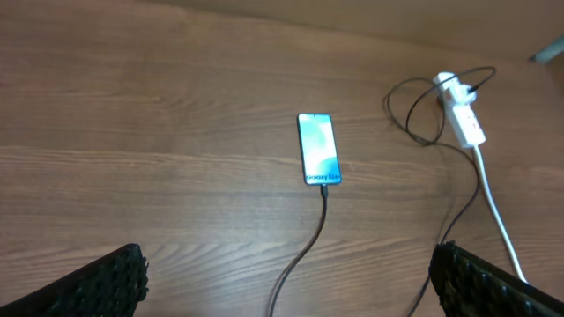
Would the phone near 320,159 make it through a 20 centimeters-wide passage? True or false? true
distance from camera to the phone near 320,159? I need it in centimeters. The phone near 320,159 is at a depth of 58.3 centimeters.
